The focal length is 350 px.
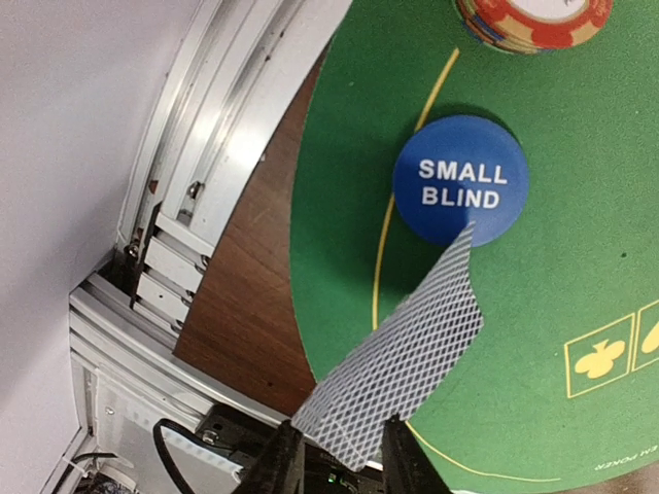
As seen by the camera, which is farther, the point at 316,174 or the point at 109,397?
the point at 109,397

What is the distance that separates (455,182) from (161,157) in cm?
16.6

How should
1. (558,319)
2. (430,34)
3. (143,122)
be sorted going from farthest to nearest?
(143,122), (558,319), (430,34)

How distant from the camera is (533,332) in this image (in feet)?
0.473

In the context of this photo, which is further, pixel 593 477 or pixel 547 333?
pixel 593 477

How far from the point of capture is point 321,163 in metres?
0.118

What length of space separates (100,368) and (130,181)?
153mm

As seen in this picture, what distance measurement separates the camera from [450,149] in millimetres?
105

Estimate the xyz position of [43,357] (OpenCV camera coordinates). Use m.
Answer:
(-0.217, 0.074, 0.182)

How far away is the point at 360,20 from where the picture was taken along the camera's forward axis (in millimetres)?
90

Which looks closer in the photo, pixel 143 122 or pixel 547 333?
pixel 547 333

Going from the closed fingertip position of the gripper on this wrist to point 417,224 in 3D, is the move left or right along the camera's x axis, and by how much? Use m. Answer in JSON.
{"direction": "right", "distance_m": 0.027}

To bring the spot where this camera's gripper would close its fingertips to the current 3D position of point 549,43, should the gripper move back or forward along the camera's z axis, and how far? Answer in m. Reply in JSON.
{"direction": "back", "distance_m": 0.034}

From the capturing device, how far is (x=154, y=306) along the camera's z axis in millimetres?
202

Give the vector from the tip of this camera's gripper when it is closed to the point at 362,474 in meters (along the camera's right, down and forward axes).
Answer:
(0.017, 0.116, 0.138)

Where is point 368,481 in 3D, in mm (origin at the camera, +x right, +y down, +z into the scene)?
(23, 179, 236)

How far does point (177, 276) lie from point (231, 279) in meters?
0.052

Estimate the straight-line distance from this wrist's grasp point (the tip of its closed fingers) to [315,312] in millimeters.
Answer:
68

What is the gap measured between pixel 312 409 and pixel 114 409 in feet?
0.904

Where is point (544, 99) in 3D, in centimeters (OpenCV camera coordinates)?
(6.8, -5.2, 9.3)

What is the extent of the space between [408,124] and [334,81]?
0.028 m

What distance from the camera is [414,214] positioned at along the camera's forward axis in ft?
0.392

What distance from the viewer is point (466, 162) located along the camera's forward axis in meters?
0.106

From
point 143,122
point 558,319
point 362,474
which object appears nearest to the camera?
point 558,319

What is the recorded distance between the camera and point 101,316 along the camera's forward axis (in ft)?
0.630

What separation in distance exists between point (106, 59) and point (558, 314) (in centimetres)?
22.9

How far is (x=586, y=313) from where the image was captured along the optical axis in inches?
5.29
